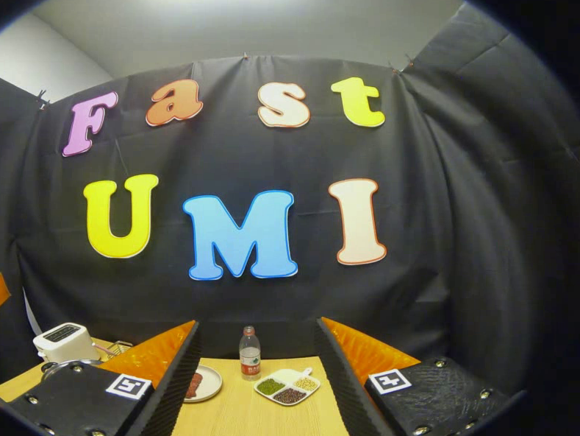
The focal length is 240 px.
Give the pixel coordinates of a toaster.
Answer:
(62, 342)

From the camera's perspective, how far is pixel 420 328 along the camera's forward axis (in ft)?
2.291

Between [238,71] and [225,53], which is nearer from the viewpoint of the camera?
[238,71]

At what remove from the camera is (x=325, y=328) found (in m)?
0.129

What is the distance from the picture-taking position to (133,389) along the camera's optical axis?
4.7 centimetres

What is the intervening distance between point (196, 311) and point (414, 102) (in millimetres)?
1212

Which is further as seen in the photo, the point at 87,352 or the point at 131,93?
the point at 131,93

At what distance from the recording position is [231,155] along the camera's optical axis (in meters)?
0.701

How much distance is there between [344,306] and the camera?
708 millimetres

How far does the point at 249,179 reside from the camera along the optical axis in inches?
27.65

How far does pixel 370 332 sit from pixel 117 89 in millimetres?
1467

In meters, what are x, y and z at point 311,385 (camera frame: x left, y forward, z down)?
(-0.085, 0.507, 0.527)

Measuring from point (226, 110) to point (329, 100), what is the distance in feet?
1.213

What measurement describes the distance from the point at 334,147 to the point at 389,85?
47.0 centimetres

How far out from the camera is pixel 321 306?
70.3cm

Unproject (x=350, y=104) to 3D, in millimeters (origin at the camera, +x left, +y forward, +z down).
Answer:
(-238, 764, -472)

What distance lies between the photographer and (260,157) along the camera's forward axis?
0.710m

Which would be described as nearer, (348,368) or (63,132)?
(348,368)
